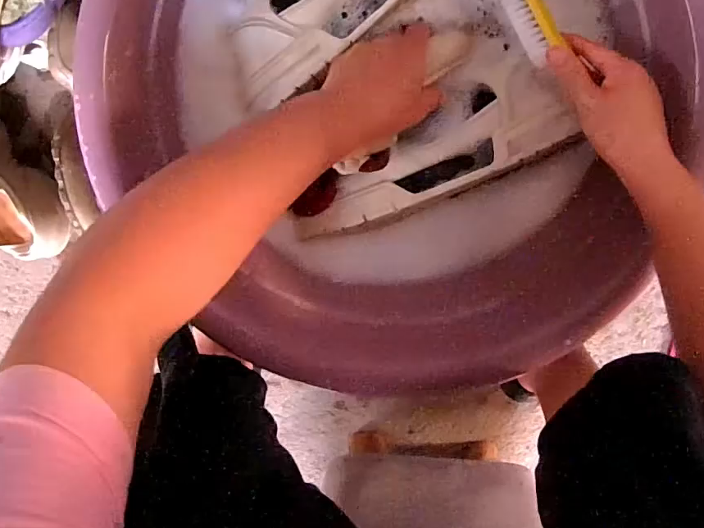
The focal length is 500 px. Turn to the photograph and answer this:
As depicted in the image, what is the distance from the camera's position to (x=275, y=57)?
359 millimetres

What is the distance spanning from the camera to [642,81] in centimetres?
28.6

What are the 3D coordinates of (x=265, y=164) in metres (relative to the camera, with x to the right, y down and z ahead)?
(-0.049, -0.056, 0.277)

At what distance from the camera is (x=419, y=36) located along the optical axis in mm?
345

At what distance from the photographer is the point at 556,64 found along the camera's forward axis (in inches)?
12.02

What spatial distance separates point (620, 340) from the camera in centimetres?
56.4

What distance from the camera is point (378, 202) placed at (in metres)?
0.391

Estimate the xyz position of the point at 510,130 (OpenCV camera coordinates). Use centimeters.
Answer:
(12.5, -10.5, 37.5)

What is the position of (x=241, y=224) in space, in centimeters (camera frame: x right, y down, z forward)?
(-6.1, -2.1, 27.4)

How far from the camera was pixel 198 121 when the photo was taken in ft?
1.264

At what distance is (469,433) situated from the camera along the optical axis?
604mm

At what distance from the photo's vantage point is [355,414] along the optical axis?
598 millimetres

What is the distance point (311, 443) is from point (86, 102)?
1.600ft

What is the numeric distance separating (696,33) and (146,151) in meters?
0.424

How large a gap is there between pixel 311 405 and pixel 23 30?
0.509 meters
